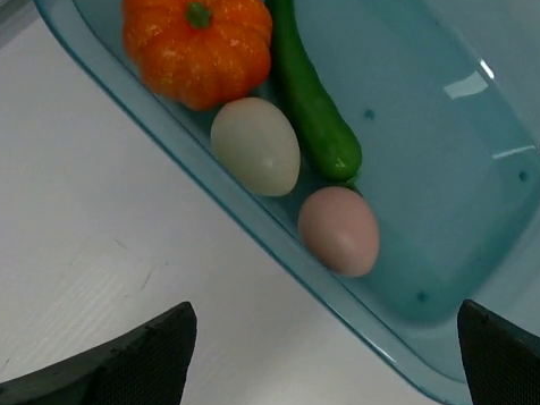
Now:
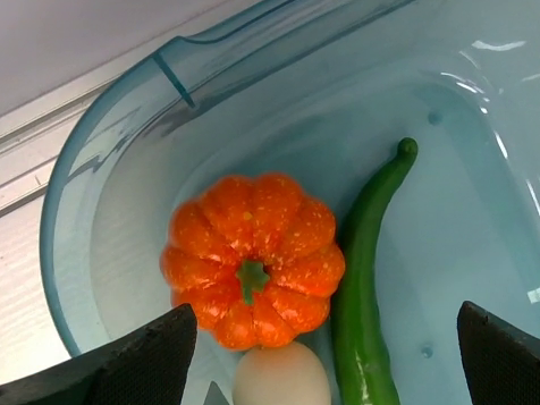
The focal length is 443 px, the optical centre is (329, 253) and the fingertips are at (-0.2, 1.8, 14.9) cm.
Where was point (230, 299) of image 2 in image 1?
[185, 37]
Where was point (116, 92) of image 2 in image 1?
out of view
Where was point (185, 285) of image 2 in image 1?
[143, 37]
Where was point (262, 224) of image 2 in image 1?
out of view
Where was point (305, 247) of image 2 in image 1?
out of view
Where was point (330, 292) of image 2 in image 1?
[264, 32]
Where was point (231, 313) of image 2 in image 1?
[189, 49]
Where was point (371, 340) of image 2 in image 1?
[312, 85]
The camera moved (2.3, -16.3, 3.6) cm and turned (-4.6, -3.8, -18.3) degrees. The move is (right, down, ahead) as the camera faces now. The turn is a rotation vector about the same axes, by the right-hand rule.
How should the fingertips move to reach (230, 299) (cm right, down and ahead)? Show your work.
In image 1: (185, 37)
Lens distortion: small
With the camera's turn undone = (185, 37) rotated by (4.6, 3.8, 18.3) degrees = (293, -36)
Disparity in y = -36 - 299 = -335 px
Pixels from centre = -36 - 253 = -289 px
Depth = (focal length · move down - pixels from centre · move ahead) / disparity = (443 · (-16.3) - (-289) · 3.6) / (-335) = (-7220.9 - (-1040.4)) / (-335) = -6180.5 / (-335) = 18.4 cm
Right of the camera = (x - centre x) · depth / focal length = (230 - 329) · 18.4 / 443 = -4.1 cm
Down from the camera = (y - centre y) · depth / focal length = (299 - 253) · 18.4 / 443 = 1.9 cm
Offset = (right, down, depth) - fingertips = (-4.1, 1.9, 18.4) - (-0.2, 1.8, 14.9) = (-3.9, 0.1, 3.5) cm
Is that point where the fingertips would close? no
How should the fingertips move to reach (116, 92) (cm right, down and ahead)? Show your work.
In image 1: out of view, so can't triangulate
Depth by eye ≈ 14.3 cm
Right of the camera = (x - centre x) · depth / focal length = (116 - 329) · 14.3 / 443 = -6.9 cm
Down from the camera = (y - centre y) · depth / focal length = (92 - 253) · 14.3 / 443 = -5.2 cm
Offset = (right, down, depth) - fingertips = (-6.9, -5.2, 14.3) - (-0.2, 1.8, 14.9) = (-6.7, -7.0, -0.6) cm
Is that point where the fingertips would close? no
